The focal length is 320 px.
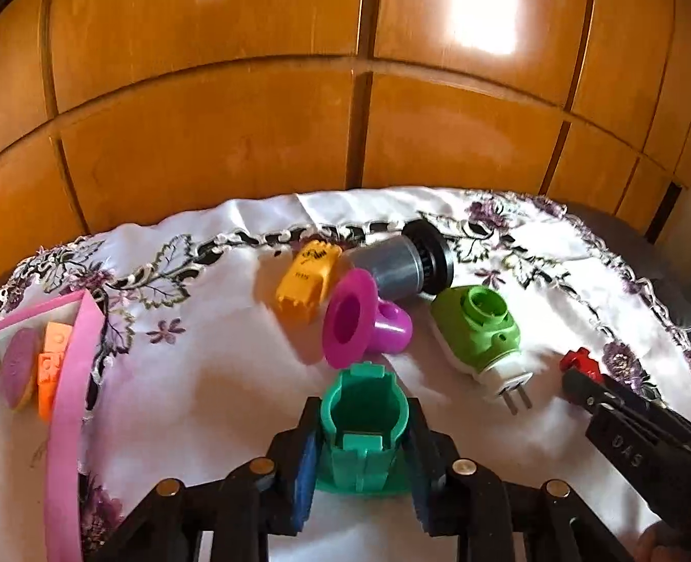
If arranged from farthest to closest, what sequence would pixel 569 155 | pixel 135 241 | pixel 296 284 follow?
pixel 569 155 → pixel 135 241 → pixel 296 284

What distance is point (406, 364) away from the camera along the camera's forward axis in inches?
7.11

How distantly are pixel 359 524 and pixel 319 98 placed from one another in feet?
1.294

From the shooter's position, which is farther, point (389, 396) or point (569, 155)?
point (569, 155)

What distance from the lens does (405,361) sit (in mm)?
182

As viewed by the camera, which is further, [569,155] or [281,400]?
[569,155]

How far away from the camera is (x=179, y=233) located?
0.895 feet

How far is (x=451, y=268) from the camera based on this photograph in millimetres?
203

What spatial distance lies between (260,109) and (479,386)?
0.351m

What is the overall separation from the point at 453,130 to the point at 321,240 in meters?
0.280

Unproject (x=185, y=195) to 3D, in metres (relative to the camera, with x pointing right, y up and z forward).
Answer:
(-0.200, 0.113, 0.351)

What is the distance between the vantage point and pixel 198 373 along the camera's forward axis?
162mm

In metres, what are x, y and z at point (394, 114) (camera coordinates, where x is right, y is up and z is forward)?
(0.059, 0.218, 0.364)

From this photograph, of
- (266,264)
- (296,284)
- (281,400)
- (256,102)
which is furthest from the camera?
(256,102)

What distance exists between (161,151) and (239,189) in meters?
0.115

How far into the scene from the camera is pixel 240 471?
68 millimetres

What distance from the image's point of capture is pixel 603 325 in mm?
221

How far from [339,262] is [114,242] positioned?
255 mm

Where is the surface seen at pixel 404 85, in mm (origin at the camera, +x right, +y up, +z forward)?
(69, 252, 340)

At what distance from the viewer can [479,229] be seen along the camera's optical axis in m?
0.318

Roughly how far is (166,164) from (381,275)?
0.302 metres

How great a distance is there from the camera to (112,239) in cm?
27.6

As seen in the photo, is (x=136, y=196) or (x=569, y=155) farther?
(x=569, y=155)
